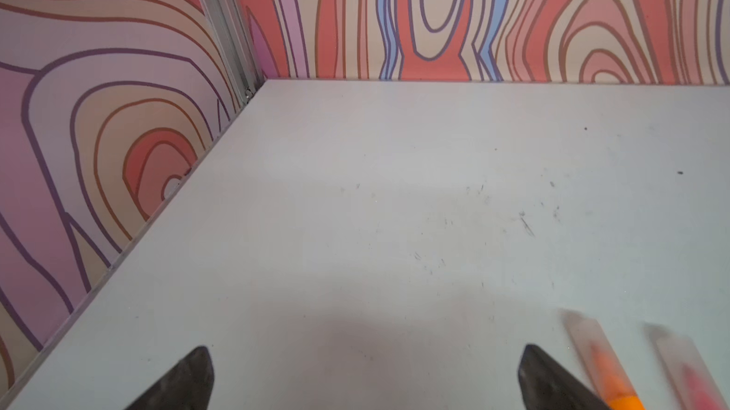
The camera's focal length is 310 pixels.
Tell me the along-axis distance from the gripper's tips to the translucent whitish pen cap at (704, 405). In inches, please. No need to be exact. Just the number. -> 1
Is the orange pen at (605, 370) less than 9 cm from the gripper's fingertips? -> no
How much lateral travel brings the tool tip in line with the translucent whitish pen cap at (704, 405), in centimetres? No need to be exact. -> right by 16
